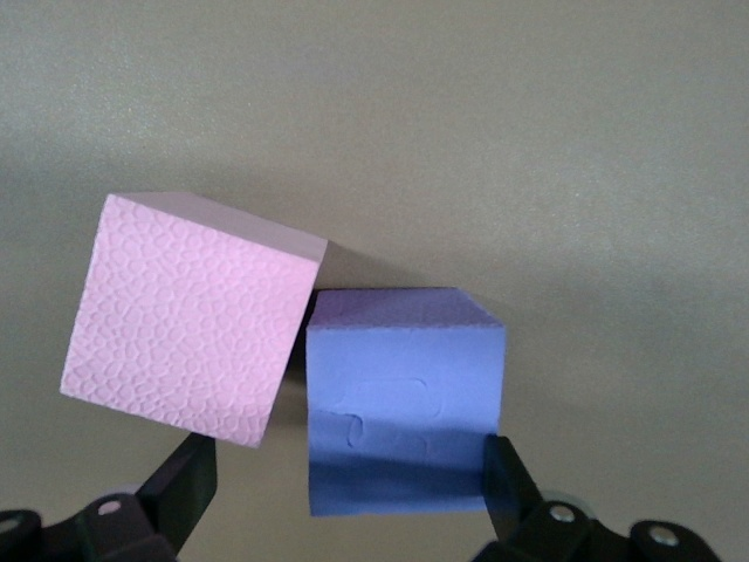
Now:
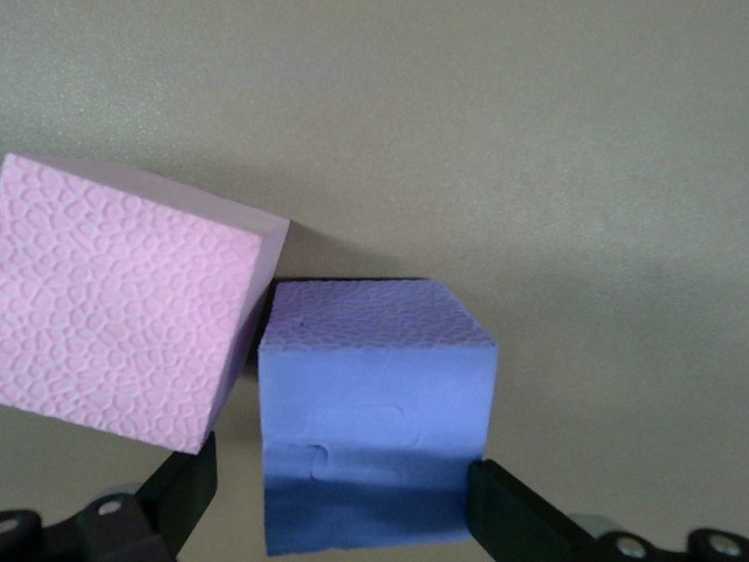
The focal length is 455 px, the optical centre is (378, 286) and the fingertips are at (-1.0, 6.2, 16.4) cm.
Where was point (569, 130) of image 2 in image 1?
[580, 159]
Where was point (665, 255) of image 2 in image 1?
[668, 271]
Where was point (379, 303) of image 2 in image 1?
[406, 303]
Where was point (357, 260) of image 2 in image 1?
[387, 274]
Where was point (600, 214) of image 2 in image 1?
[609, 235]
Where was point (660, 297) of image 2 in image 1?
[664, 310]
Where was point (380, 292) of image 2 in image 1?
[407, 296]
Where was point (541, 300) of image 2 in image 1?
[554, 312]
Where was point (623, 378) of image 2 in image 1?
[629, 384]
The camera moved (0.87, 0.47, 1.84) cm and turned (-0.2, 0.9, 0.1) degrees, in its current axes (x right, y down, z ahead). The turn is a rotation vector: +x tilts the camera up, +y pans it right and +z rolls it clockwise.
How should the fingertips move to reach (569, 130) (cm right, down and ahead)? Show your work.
In image 1: (580, 159)
Lens distortion: small
Corrected for the turn = (580, 159) rotated by (0.2, -0.9, -0.1) degrees = (571, 158)
Shift in y = 158 − 130 = 28 px
Pixels from centre = 158 − 286 = -128 px
Depth = (focal length × move down − pixels from centre × move ahead) ÷ shift = (455 × 0.47 − (-128) × 1.84) ÷ 28 = (213.85 − (-235.52)) ÷ 28 = 449.37 ÷ 28 = 16.0 cm
Right of the camera = (x − centre x) × depth ÷ focal length = (569 − 378) × 16.0 ÷ 455 = 6.7 cm
Down from the camera = (y − centre y) × depth ÷ focal length = (130 − 286) × 16.0 ÷ 455 = -5.5 cm
Offset = (right, down, depth) − fingertips = (6.7, -5.5, 16.0) − (-1.0, 6.2, 16.4) = (7.7, -11.7, -0.4) cm
Between the fingers? no
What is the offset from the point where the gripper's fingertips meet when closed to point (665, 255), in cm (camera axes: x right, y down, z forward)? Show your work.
In image 1: (668, 271)
Lens distortion: small
Corrected for the turn = (668, 271) rotated by (0.2, -0.9, -0.1) degrees = (658, 269)
Shift in y = 269 − 255 = 14 px
Pixels from centre = 269 − 286 = -17 px
Depth = (focal length × move down − pixels from centre × move ahead) ÷ shift = (455 × 0.47 − (-17) × 1.84) ÷ 14 = (213.85 − (-31.28)) ÷ 14 = 245.13 ÷ 14 = 17.5 cm
Right of the camera ≈ 11.2 cm
Down from the camera ≈ -1.2 cm
Offset = (right, down, depth) − fingertips = (11.2, -1.2, 17.5) − (-1.0, 6.2, 16.4) = (12.2, -7.4, 1.1) cm
Between the fingers? no
